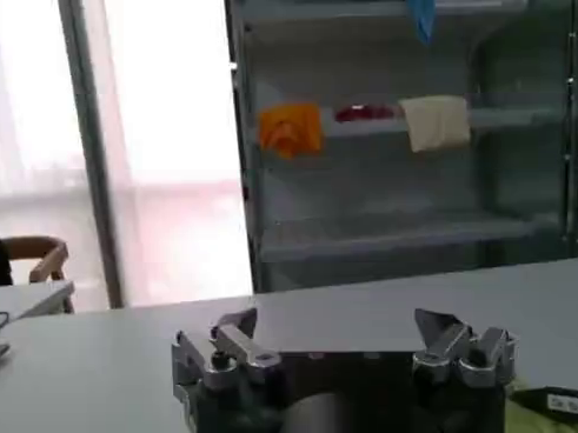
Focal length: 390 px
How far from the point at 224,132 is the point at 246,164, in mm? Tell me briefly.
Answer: Looks like 701 mm.
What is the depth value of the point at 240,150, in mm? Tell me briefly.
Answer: Its depth is about 1056 mm.
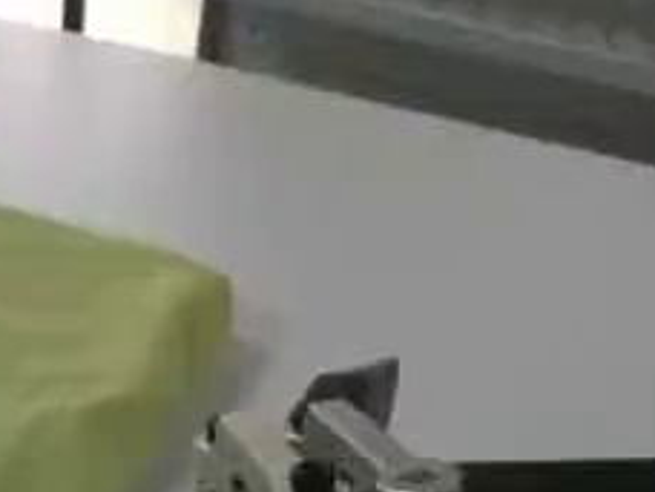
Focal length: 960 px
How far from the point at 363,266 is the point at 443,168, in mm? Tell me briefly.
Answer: Looks like 140 mm.
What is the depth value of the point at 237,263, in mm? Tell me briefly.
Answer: Its depth is about 441 mm.
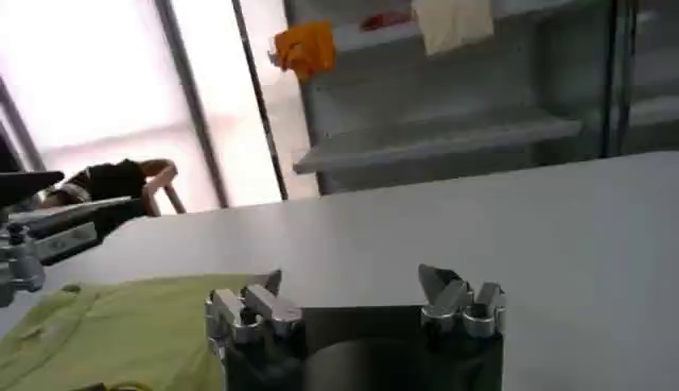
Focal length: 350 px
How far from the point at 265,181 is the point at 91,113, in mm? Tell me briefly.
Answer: Looks like 1119 mm.
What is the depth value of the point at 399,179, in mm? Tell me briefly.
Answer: Its depth is about 1539 mm.
